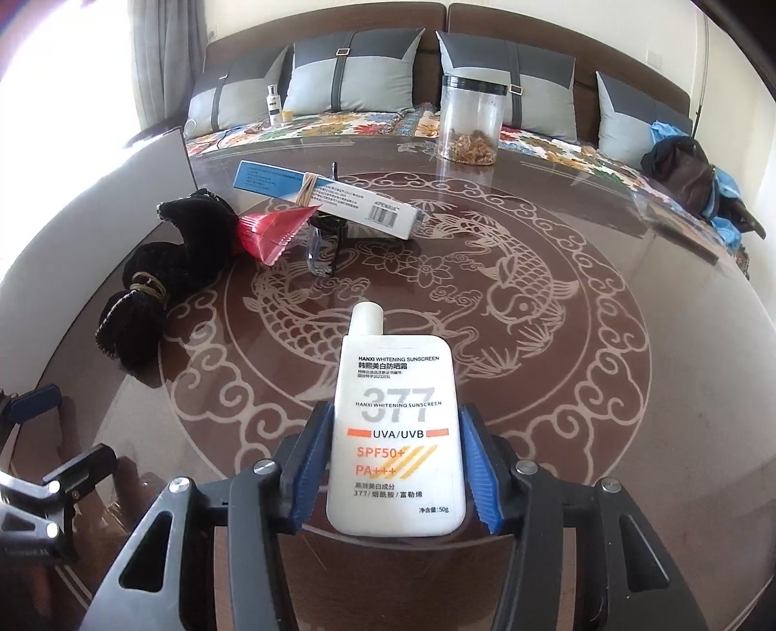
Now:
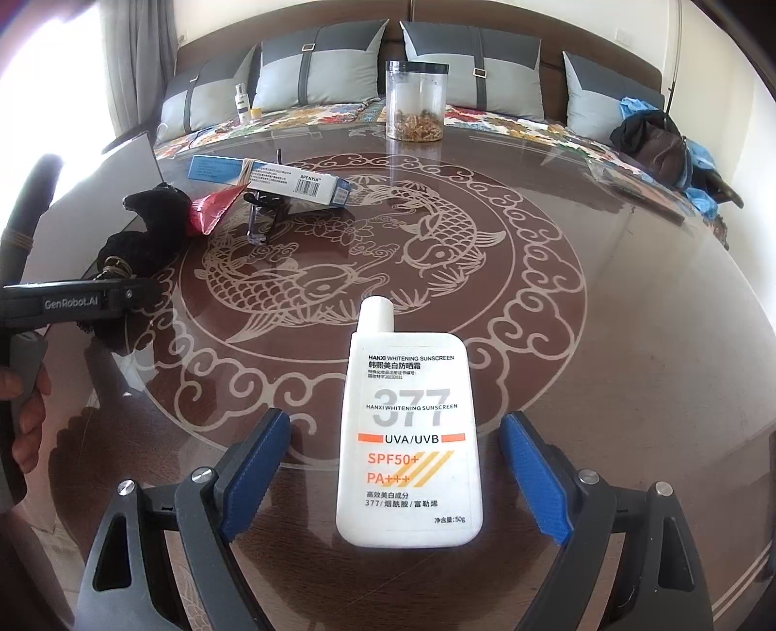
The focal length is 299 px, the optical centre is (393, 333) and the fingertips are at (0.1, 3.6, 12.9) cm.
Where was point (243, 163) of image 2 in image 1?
[304, 177]
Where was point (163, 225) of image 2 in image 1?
[206, 243]
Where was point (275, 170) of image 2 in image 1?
[344, 191]
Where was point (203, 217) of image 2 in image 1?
[262, 242]
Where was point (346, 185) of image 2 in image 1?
[422, 216]
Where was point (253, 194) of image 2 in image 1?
[315, 215]
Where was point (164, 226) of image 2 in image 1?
[207, 244]
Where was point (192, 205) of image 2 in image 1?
[241, 222]
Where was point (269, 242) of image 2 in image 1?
[334, 274]
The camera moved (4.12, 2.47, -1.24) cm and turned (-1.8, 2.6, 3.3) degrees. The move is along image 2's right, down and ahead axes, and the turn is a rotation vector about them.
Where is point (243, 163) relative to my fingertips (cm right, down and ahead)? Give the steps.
Same point in image 1: (304, 177)
Lens distortion: too large to triangulate
Depth ≈ 18.0 cm
Right of the camera ≈ -11.4 cm
Down from the camera ≈ -13.0 cm
Offset = (right, down, depth) − fingertips = (-11.4, -13.0, 18.0) − (0.1, 3.6, 12.9) = (-11.5, -16.6, 5.1) cm
Is that point where the fingertips would close? no
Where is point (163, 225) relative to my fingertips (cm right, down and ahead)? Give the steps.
Same point in image 1: (206, 243)
Lens distortion: too large to triangulate
Depth ≈ 16.5 cm
Right of the camera ≈ -17.3 cm
Down from the camera ≈ -8.1 cm
Offset = (right, down, depth) − fingertips = (-17.3, -8.1, 16.5) − (0.1, 3.6, 12.9) = (-17.4, -11.7, 3.6) cm
Is that point where the fingertips would close? no
